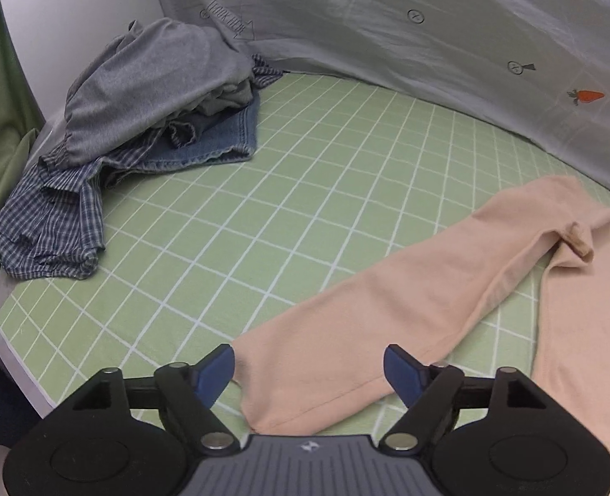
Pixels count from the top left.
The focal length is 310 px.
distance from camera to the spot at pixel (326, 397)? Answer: 19.0 centimeters
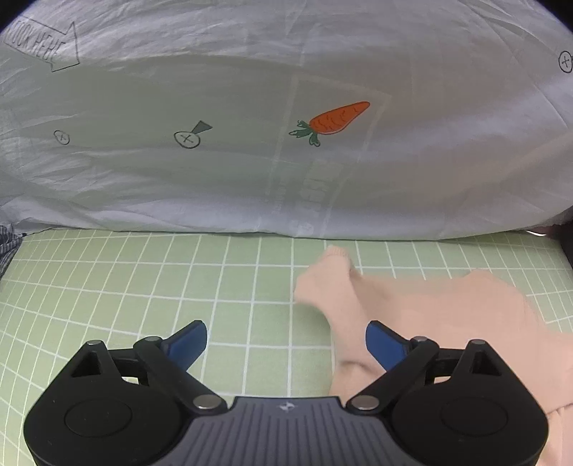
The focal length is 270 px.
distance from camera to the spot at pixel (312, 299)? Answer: 21.9 centimeters
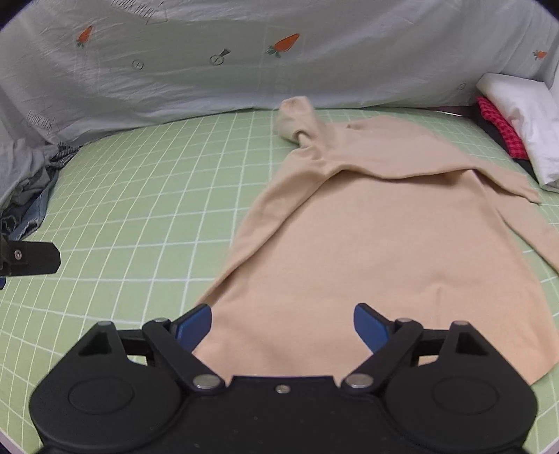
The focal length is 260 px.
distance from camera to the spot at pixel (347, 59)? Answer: 41.7 centimeters
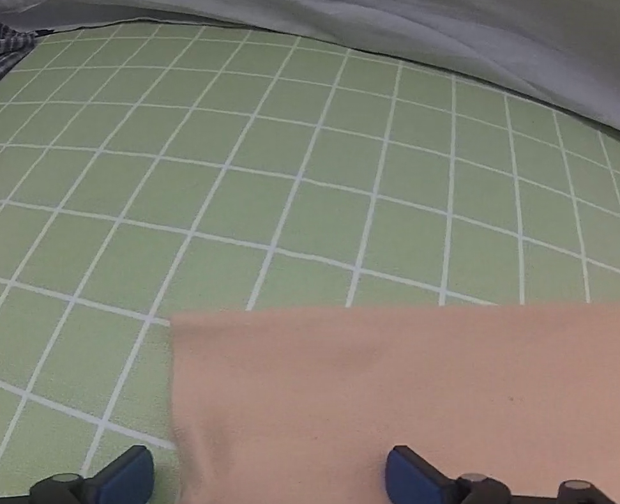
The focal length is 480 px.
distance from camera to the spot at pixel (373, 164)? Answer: 24.9 centimeters
